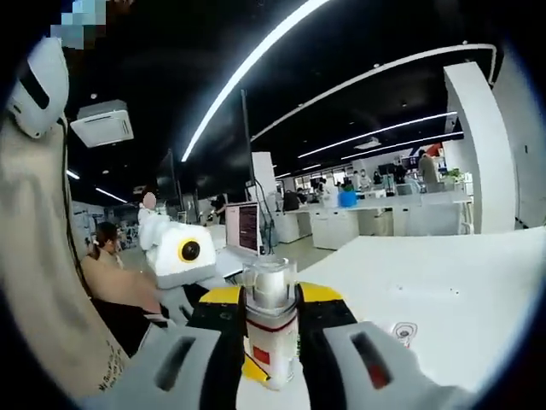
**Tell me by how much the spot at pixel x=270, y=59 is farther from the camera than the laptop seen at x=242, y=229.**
Around 0.92 m

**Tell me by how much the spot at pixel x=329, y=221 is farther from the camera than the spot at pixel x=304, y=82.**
Around 0.61 m

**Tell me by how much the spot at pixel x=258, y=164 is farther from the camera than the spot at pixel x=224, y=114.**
Around 4.14 m

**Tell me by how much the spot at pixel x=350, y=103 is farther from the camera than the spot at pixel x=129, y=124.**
Around 1.00 m

